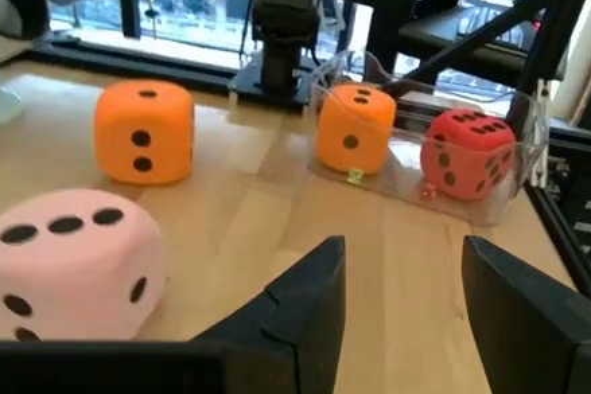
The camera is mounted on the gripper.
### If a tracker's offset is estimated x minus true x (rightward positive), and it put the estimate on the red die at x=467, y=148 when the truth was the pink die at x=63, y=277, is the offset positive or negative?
Positive

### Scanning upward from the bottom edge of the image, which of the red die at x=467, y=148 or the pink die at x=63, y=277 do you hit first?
The pink die

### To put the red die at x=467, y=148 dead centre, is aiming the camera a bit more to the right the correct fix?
Yes

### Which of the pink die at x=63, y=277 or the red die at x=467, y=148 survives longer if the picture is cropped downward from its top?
The pink die

